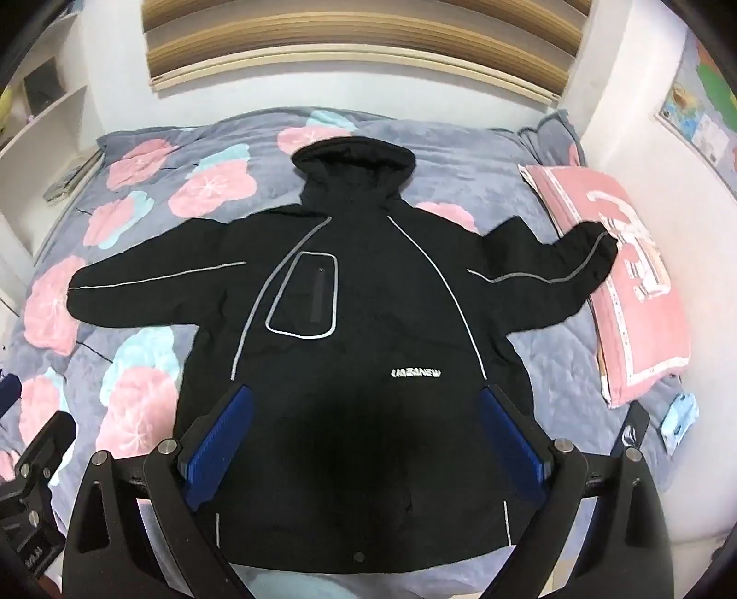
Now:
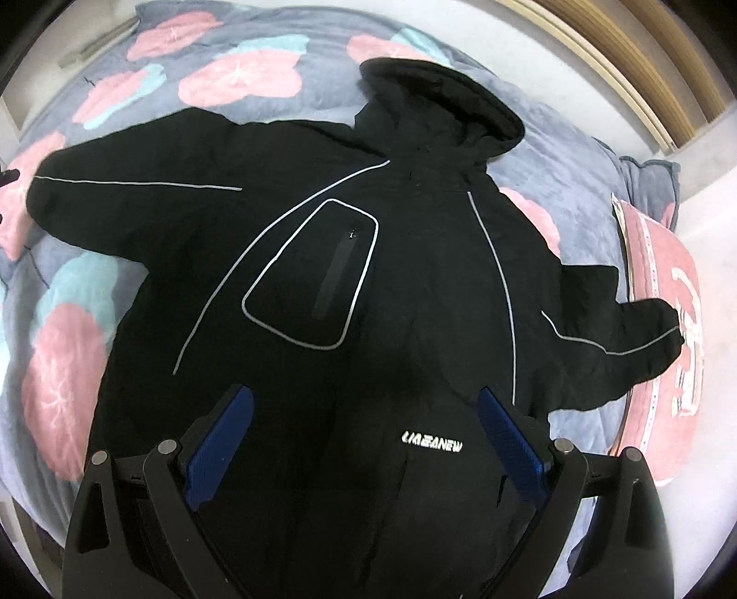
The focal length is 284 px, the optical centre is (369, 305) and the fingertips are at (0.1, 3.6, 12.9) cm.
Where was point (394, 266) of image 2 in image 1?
[353, 279]
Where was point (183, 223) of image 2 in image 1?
[213, 292]
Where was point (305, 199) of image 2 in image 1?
[285, 257]
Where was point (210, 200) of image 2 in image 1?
[226, 273]
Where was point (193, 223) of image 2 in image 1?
[219, 290]
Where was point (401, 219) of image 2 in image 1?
[349, 250]
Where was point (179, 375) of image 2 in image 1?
[235, 379]
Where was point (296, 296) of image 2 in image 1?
[298, 313]
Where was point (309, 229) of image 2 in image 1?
[294, 274]
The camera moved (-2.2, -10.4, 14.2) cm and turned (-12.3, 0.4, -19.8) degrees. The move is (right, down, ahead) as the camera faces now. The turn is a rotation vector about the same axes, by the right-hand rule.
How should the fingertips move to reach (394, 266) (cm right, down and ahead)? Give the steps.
Same point in image 1: (353, 279)
Lens distortion: small
Without the rotation = (353, 279) rotated by (12.3, -0.4, 19.8) degrees = (371, 212)
Parallax in y = 212 - 266 = -54 px
Pixels from centre = 212 - 305 = -93 px
Depth = (focal length × move down - pixels from centre × move ahead) / parallax = (284 × (-10.4) - (-93) × 14.2) / (-54) = (-2953.6 - (-1320.6)) / (-54) = -1633 / (-54) = 30.2 cm
Right of the camera ≈ 2.8 cm
Down from the camera ≈ -4.2 cm
From the fingertips = (right, down, depth) - fingertips = (2.8, -4.2, 30.2) - (0.1, 3.6, 12.9) = (2.7, -7.8, 17.3) cm
Is that point where the fingertips would close? no
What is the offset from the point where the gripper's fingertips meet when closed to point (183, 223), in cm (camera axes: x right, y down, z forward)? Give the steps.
Same point in image 1: (213, 292)
Lens distortion: too large to triangulate
Estimated depth ≈ 24.3 cm
Right of the camera ≈ -19.6 cm
Down from the camera ≈ -8.7 cm
From the fingertips = (right, down, depth) - fingertips = (-19.6, -8.7, 24.3) - (0.1, 3.6, 12.9) = (-19.7, -12.3, 11.4) cm
Is that point where the fingertips would close? no
